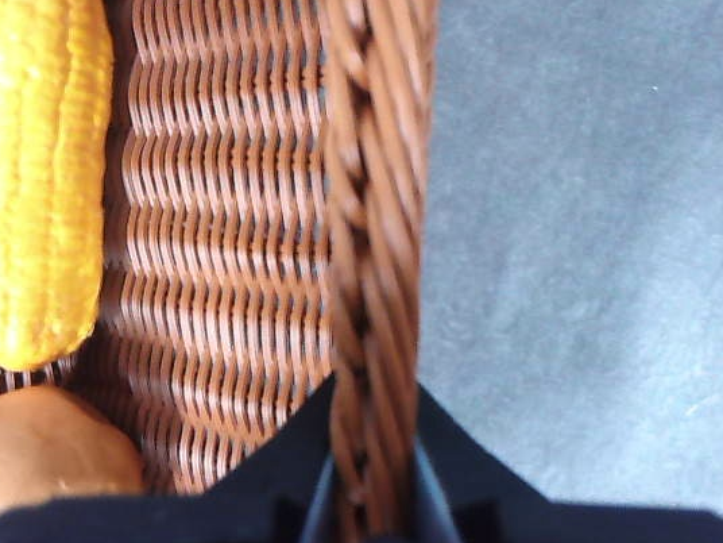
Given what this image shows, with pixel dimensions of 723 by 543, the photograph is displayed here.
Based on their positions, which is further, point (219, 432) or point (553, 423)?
point (553, 423)

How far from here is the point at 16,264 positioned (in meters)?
0.183

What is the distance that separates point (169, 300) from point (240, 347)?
0.030 m

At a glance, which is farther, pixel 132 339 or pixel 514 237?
pixel 514 237

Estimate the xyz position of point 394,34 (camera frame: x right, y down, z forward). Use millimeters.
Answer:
(5, -33, 85)

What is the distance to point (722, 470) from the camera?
23.0cm

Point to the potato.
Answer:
(16, 463)

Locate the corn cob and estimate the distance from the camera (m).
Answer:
(24, 145), 0.182 m

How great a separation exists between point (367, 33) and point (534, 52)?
15.0 centimetres

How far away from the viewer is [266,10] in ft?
0.573

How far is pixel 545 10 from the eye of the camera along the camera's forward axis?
213mm

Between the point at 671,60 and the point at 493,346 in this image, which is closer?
the point at 671,60

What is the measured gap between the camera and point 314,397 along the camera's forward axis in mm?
113

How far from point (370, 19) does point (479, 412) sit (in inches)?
7.51

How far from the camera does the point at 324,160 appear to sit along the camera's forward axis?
16.7 centimetres

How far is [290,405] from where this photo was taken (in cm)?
17.6

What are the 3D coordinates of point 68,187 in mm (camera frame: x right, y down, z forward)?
(-90, -26, 190)

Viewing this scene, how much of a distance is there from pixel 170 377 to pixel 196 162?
6.8 centimetres

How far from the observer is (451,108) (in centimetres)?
22.6
